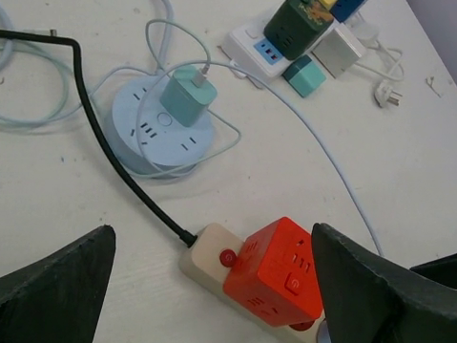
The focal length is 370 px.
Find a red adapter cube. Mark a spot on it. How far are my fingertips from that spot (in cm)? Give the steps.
Where the fingertips would meet: at (213, 229), depth ≈ 14.8 cm
Red adapter cube: at (271, 279), depth ≈ 26.3 cm
Forward = object depth - fingertip depth = 26.3 - 14.8 = 11.5 cm
Right of the fingertips ≈ 3.5 cm
Down from the fingertips ≈ 5.5 cm
Total distance = √(forward² + right² + down²) = √(11.5² + 3.5² + 5.5²) = 13.2 cm
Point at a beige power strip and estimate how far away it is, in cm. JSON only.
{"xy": [199, 264], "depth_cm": 31.3}
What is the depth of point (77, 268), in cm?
11.2
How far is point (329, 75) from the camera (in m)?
0.556
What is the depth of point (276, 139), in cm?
45.0
